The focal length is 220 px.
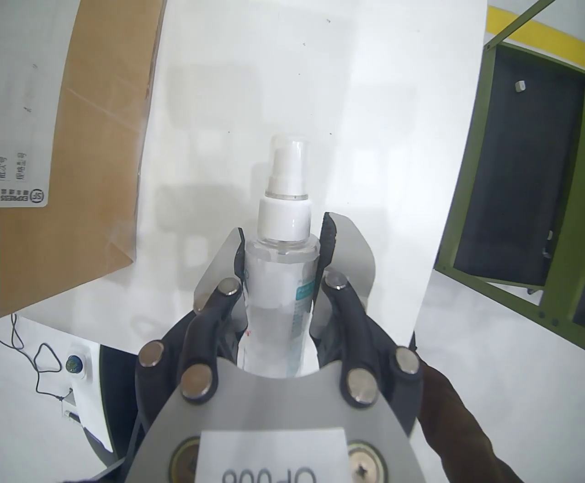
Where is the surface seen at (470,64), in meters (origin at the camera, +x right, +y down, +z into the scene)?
(0.132, -0.120, 0.136)

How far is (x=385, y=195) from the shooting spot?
0.516 feet

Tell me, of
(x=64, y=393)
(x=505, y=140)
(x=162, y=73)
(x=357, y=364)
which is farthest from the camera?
(x=64, y=393)

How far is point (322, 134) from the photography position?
6.12 inches

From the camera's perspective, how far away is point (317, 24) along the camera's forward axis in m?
0.143

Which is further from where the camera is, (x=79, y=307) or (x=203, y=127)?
(x=79, y=307)

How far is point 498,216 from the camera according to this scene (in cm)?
58.3

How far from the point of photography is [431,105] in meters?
0.144

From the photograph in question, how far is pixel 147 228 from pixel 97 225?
3.6 cm

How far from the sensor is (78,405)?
0.587m

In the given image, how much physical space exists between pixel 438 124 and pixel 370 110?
50 millimetres

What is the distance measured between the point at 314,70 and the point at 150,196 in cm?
15.9

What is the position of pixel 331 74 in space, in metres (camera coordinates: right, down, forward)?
(0.035, -0.114, 0.148)

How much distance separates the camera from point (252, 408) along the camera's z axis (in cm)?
5.4

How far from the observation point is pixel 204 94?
15.9 cm

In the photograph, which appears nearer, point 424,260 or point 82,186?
point 82,186

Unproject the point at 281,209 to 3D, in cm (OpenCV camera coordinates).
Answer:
(-0.1, -1.1, 9.5)

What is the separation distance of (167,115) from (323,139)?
120 mm

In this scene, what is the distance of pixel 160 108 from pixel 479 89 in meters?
0.814

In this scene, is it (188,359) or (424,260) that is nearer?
(188,359)

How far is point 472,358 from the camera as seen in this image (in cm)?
82.8

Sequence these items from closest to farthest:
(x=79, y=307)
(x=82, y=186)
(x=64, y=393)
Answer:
(x=82, y=186) < (x=79, y=307) < (x=64, y=393)

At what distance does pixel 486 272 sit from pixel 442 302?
0.243m
